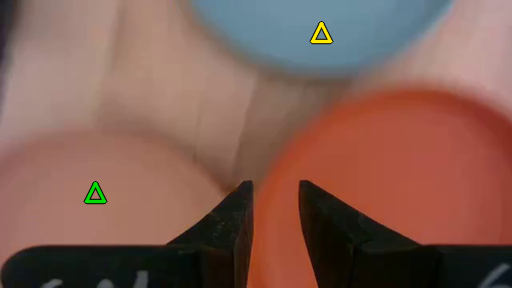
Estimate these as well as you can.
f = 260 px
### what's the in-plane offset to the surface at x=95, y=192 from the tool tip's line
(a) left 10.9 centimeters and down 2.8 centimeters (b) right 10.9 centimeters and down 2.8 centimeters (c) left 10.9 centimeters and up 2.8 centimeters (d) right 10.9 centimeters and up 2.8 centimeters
a

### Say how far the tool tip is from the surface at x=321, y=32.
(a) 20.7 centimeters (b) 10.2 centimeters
b

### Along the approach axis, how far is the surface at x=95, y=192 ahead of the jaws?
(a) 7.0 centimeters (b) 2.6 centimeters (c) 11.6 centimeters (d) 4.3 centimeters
d

